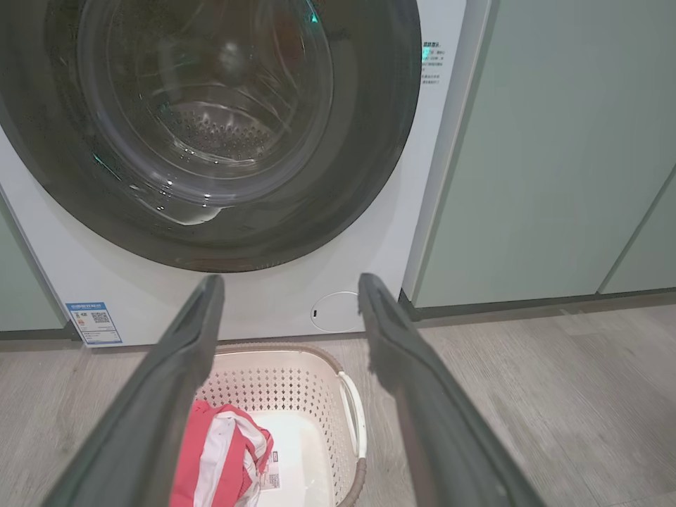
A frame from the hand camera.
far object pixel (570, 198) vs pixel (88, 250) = pixel (570, 198)
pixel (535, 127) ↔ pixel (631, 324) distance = 621mm
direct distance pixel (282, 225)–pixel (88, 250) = 306mm
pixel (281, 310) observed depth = 643mm
